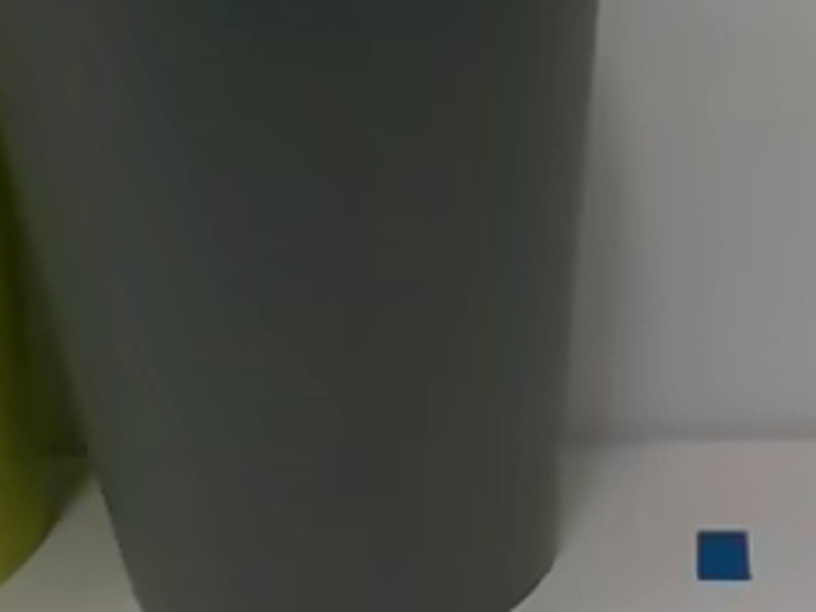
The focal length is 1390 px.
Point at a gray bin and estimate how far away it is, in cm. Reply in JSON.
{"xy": [316, 288], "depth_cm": 38.5}
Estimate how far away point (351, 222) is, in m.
0.377
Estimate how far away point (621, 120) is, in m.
0.546
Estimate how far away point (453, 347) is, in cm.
41.1
